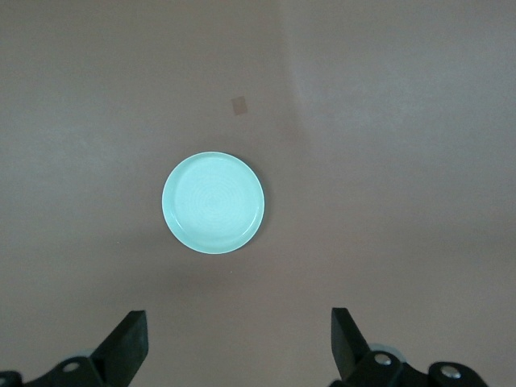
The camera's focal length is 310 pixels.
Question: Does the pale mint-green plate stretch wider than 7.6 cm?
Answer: yes

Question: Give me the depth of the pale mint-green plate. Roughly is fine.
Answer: about 57 cm

